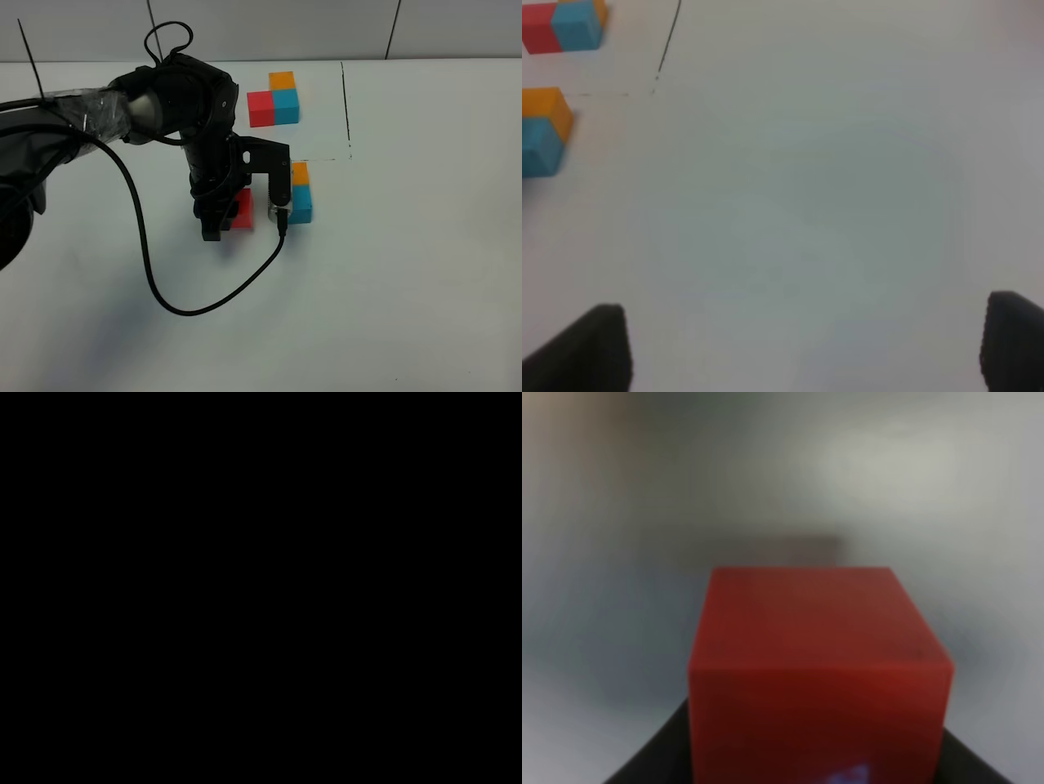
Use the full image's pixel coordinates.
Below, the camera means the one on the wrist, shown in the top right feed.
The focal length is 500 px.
| range to the orange cube at (546,105) from gripper tips | 380 millimeters |
